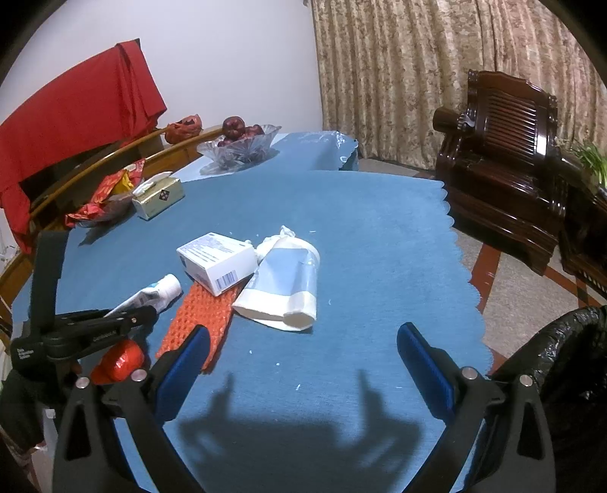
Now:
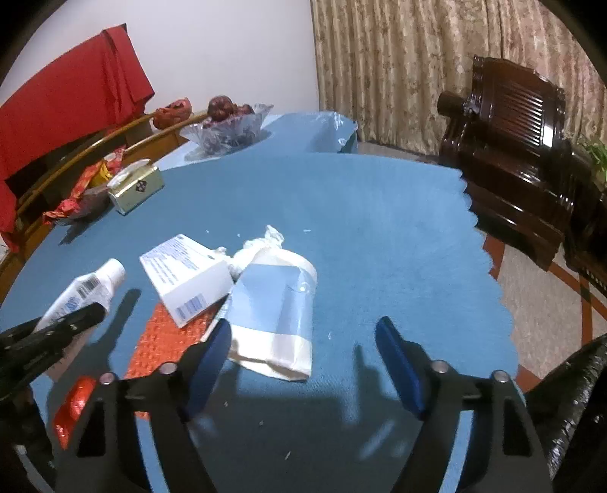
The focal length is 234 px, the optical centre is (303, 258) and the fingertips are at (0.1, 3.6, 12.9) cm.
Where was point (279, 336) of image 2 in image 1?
[293, 296]
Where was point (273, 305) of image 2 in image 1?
[289, 276]
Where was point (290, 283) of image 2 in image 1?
[301, 260]
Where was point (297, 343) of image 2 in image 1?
[306, 296]
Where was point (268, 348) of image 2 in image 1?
[285, 306]
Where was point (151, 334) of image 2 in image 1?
[189, 305]
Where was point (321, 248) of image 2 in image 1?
[323, 243]
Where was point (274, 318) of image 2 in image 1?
[289, 286]
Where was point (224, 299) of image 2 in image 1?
[250, 276]
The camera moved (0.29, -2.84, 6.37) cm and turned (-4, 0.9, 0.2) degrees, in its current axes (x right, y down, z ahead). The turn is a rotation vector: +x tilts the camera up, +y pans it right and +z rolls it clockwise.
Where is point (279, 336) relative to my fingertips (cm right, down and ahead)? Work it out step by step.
In image 1: (293, 296)
Lens distortion: small
Corrected for the turn = (293, 296) rotated by (4, -0.9, -0.2) degrees = (290, 279)
Parallax in y = 279 - 336 = -57 px
Pixels from centre = 279 - 258 = 21 px
Depth = (focal length · move down - pixels from centre · move ahead) / parallax = (234 · (-2.84) - 21 · 6.37) / (-57) = (-664.56 - 133.77) / (-57) = -798.33 / (-57) = 14.0 cm
Right of the camera ≈ -1.5 cm
Down from the camera ≈ 4.9 cm
Offset = (right, down, depth) - fingertips = (-1.5, 4.9, 14.0) - (0.1, 3.6, 12.9) = (-1.6, 1.3, 1.1) cm
Would the fingertips close on that exact spot? maybe
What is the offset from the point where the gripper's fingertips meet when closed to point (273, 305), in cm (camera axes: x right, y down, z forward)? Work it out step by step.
In image 1: (289, 276)
Lens distortion: small
Corrected for the turn = (289, 276) rotated by (4, -0.9, -0.2) degrees = (285, 260)
Parallax in y = 260 - 305 = -45 px
Pixels from centre = 260 - 258 = 2 px
Depth = (focal length · move down - pixels from centre · move ahead) / parallax = (234 · (-2.84) - 2 · 6.37) / (-45) = (-664.56 - 12.74) / (-45) = -677.3 / (-45) = 15.1 cm
Right of the camera = (x - centre x) · depth / focal length = (273 - 303) · 15.1 / 234 = -1.9 cm
Down from the camera = (y - centre y) · depth / focal length = (305 - 258) · 15.1 / 234 = 3.0 cm
Offset = (right, down, depth) - fingertips = (-1.9, 3.0, 15.1) - (0.1, 3.6, 12.9) = (-2.0, -0.6, 2.2) cm
Would the fingertips close on that exact spot? no
